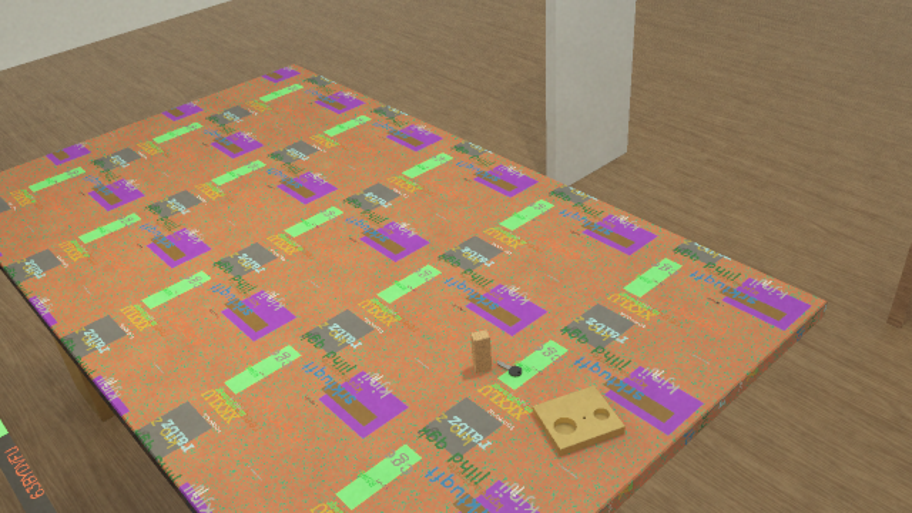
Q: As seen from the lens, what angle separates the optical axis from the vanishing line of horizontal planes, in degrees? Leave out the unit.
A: 35
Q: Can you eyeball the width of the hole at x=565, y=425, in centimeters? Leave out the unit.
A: 2.8
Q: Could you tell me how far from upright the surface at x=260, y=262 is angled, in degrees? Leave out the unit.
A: 90
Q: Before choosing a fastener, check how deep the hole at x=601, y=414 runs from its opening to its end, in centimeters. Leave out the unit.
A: 0.9
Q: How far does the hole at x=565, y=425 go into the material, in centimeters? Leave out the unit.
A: 1.0
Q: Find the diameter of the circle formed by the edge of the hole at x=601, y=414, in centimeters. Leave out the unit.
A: 2.0
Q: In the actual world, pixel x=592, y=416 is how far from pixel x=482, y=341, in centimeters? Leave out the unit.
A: 16.8
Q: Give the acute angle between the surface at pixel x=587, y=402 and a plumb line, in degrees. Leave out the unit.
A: 89
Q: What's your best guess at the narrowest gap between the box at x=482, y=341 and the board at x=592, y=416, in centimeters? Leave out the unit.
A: 9.4
